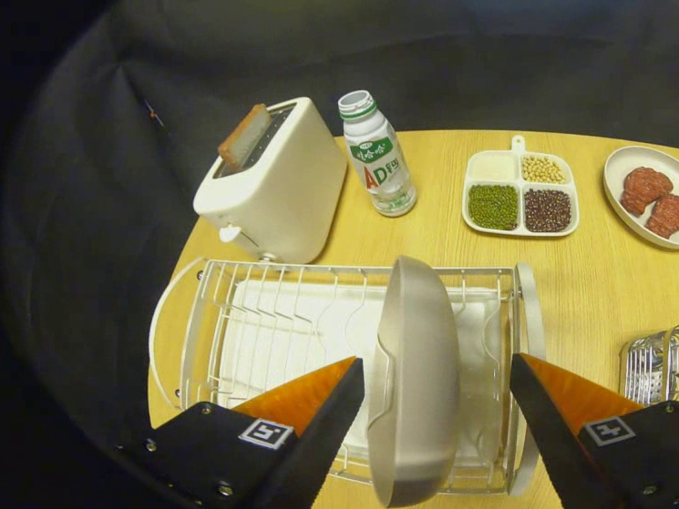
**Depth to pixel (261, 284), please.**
39.0 centimeters

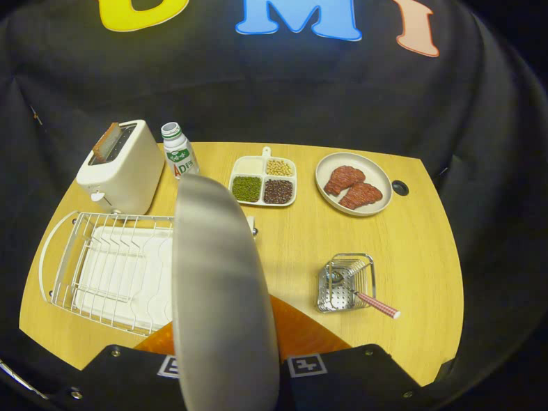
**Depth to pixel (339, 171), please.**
55.2 centimeters

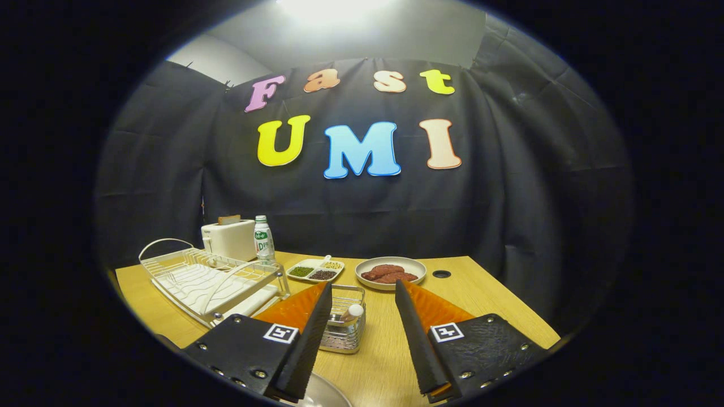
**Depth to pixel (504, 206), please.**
64.7 centimeters

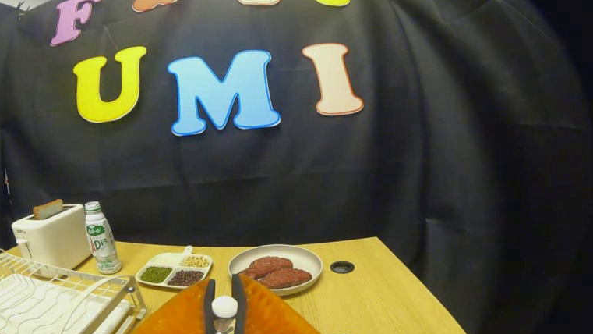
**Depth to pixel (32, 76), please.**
51.9 centimeters

